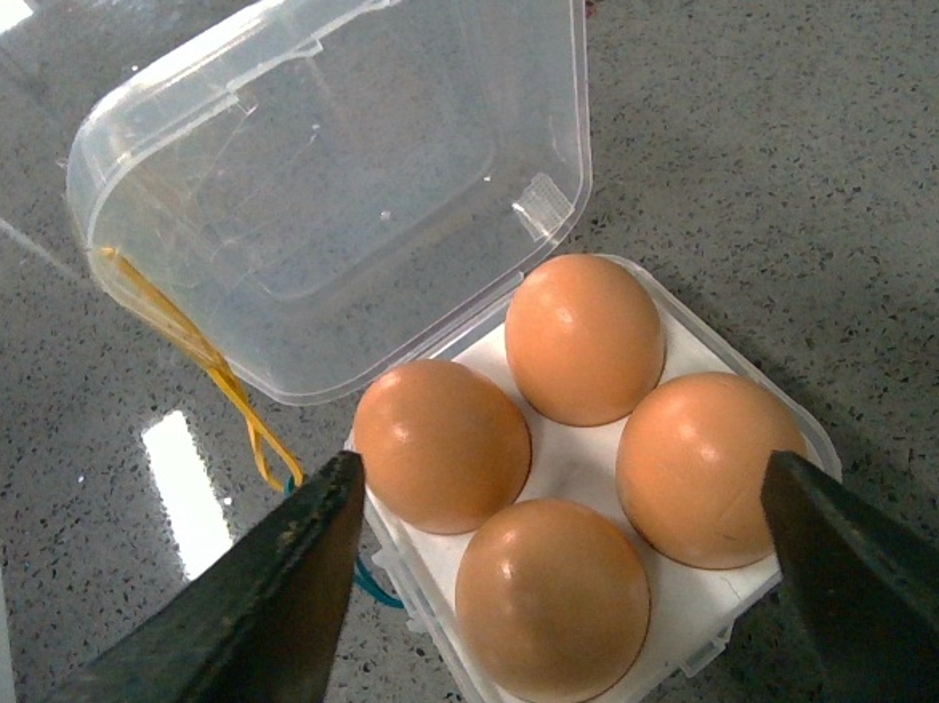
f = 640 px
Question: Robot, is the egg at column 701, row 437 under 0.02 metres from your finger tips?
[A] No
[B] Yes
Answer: A

